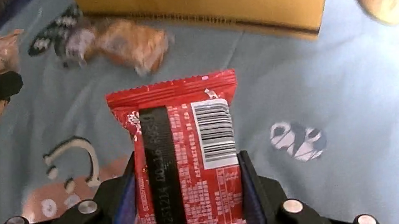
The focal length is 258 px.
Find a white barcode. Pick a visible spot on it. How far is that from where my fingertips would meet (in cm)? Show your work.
Where the fingertips would meet: pixel (193, 164), depth ≈ 12.9 cm
White barcode: pixel (215, 134), depth ≈ 10.6 cm
Forward = object depth − fingertip depth = 10.6 − 12.9 = -2.3 cm
Right of the fingertips ≈ 0.9 cm
Down from the fingertips ≈ -1.9 cm
Distance = √(forward² + right² + down²) = √((-2.3)² + 0.9² + (-1.9)²) = 3.1 cm
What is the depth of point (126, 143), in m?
0.24
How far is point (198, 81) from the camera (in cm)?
11.6
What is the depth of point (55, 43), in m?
0.36
